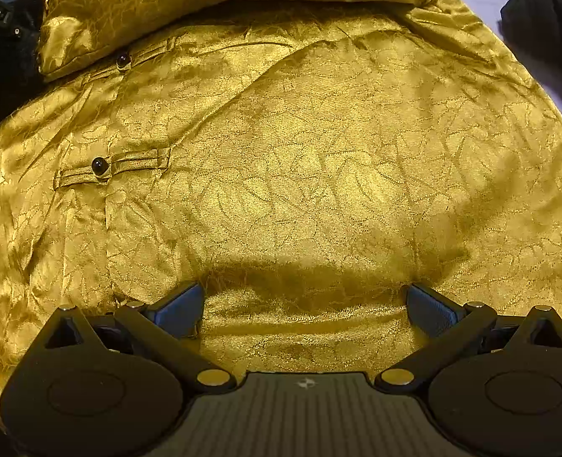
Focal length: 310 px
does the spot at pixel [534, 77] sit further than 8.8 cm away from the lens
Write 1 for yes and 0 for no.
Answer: 1
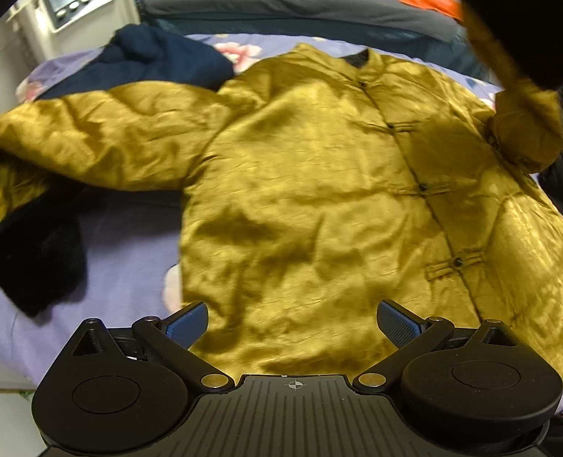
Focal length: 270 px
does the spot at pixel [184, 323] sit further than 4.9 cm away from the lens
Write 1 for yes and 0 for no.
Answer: 1
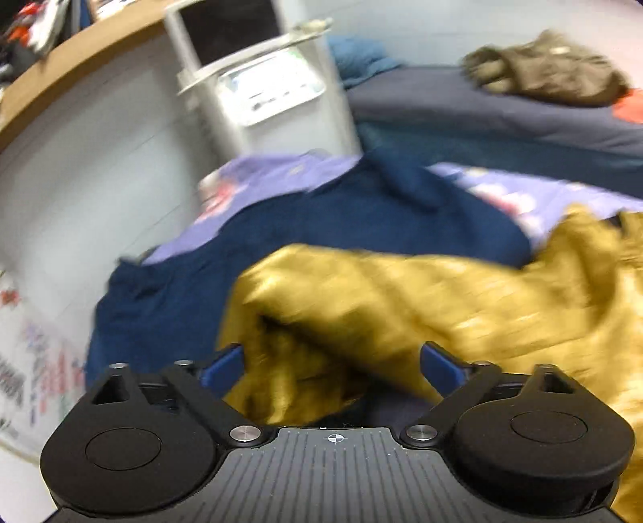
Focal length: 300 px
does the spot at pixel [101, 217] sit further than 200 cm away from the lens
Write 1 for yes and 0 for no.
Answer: 0
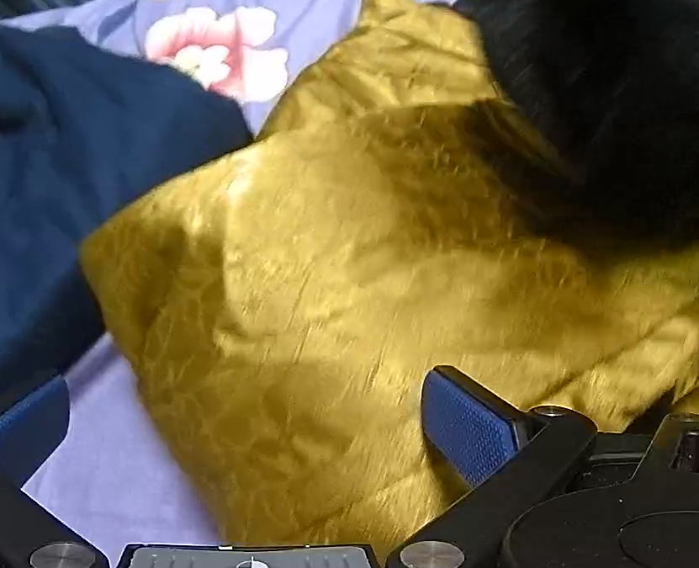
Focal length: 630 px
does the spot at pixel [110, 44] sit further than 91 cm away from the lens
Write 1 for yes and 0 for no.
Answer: 0
